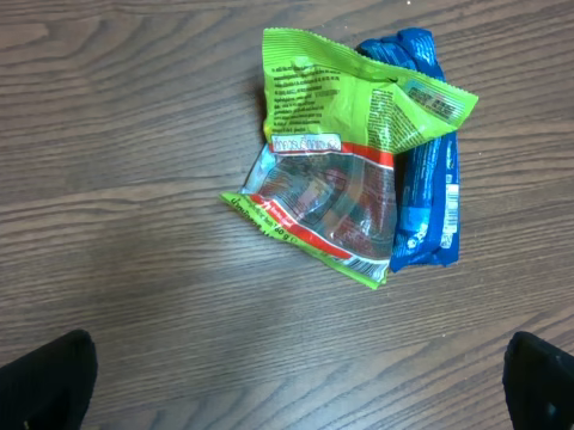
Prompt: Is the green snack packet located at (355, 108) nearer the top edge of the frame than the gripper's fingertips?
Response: yes

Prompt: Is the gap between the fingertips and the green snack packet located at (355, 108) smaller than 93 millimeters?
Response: no

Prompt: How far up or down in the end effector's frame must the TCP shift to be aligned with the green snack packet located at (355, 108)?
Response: up by 25 millimeters

